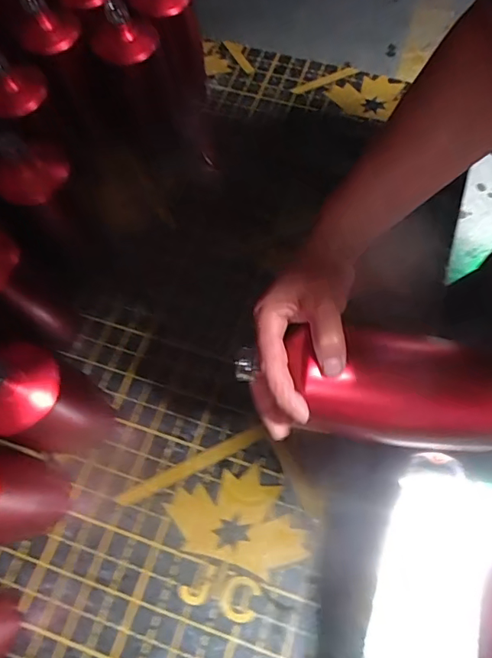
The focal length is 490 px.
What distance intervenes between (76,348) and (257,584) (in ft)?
1.109

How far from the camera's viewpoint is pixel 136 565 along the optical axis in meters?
0.532

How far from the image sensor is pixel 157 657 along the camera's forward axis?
505mm

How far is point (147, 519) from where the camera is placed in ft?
1.796

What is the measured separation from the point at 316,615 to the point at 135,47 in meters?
0.652

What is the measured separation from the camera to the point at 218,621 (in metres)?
0.512

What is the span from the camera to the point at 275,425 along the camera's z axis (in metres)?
0.383

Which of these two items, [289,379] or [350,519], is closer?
[289,379]

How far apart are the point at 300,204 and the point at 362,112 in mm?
201

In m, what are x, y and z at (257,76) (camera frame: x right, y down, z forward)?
(0.018, -0.413, 0.772)

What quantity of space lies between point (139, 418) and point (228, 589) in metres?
0.202

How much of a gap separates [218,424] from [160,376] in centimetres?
9.2

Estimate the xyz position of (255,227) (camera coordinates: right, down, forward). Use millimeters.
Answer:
(14, -141, 669)

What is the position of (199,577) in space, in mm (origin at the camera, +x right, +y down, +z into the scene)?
(-46, 253, 526)

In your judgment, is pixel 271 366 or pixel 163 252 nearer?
pixel 271 366

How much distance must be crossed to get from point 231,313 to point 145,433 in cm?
17.5

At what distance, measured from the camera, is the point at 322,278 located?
344 millimetres

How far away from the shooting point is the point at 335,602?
0.510 meters

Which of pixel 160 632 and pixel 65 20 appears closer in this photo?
pixel 160 632

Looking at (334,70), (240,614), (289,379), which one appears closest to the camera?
(289,379)

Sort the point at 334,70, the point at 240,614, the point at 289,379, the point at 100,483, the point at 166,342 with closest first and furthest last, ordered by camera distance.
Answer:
the point at 289,379 < the point at 240,614 < the point at 100,483 < the point at 166,342 < the point at 334,70

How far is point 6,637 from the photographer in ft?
1.629

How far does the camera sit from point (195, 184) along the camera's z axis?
2.269 feet
